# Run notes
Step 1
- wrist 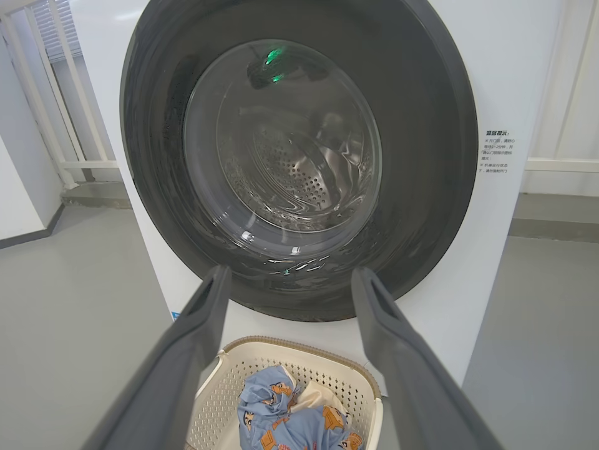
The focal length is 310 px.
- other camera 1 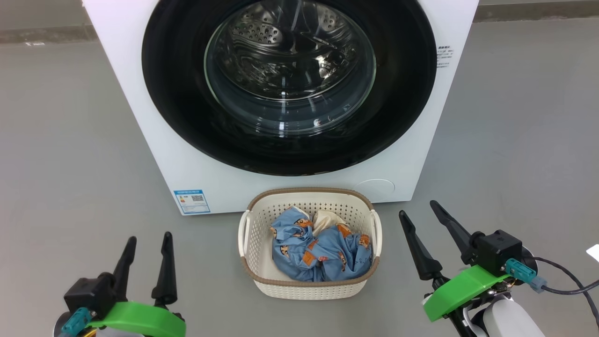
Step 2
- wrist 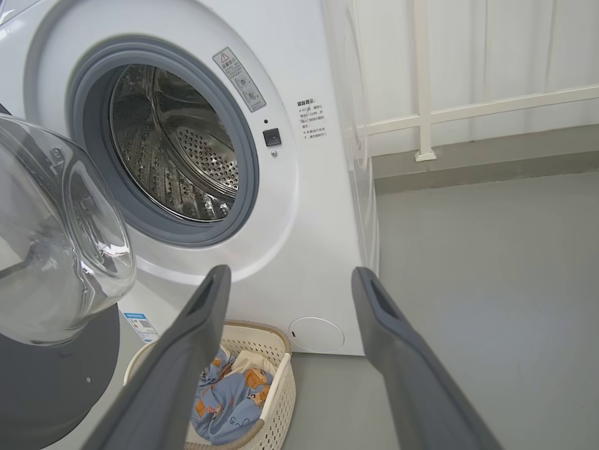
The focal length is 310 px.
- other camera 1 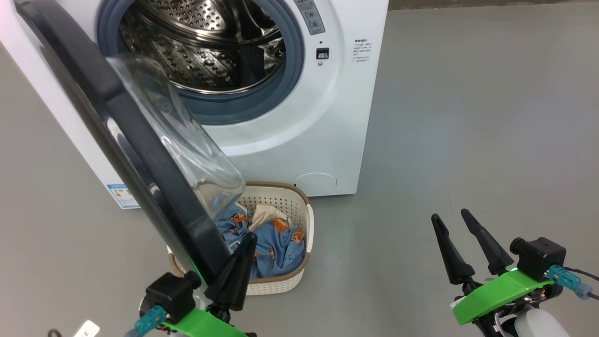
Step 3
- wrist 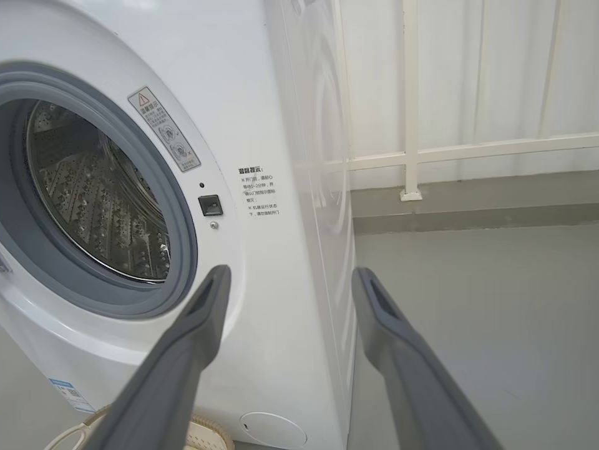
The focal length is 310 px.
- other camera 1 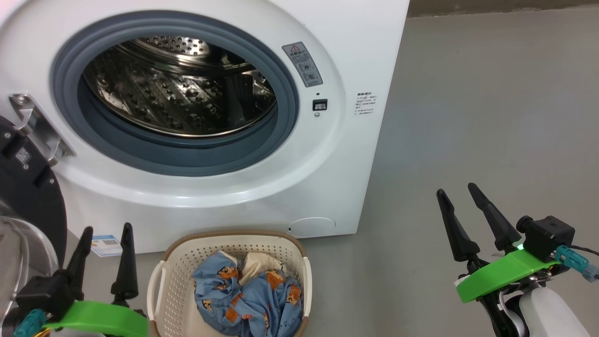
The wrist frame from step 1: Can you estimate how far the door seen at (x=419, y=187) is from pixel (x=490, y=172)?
About 83 millimetres.

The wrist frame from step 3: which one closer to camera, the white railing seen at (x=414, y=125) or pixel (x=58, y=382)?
Pixel (x=58, y=382).

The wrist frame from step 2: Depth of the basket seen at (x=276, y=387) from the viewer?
About 431 millimetres.

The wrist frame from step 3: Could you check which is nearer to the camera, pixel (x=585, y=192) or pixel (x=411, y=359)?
Pixel (x=411, y=359).

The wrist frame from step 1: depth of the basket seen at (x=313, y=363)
About 533 millimetres.

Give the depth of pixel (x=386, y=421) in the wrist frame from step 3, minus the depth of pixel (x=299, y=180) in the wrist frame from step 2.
111 millimetres.

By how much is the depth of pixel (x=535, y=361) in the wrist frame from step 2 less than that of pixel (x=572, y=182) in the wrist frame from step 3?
487 millimetres.

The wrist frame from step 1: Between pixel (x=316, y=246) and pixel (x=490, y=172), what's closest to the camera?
Pixel (x=490, y=172).

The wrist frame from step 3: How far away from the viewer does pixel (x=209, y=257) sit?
About 340 millimetres.

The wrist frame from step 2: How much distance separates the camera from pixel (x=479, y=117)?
About 1148 millimetres.

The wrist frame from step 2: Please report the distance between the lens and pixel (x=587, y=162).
About 1010 millimetres.

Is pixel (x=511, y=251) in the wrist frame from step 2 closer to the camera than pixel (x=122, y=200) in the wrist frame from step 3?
No.

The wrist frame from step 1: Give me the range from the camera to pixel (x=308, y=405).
About 488 millimetres.

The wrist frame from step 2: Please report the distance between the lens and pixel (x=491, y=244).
About 827 millimetres.

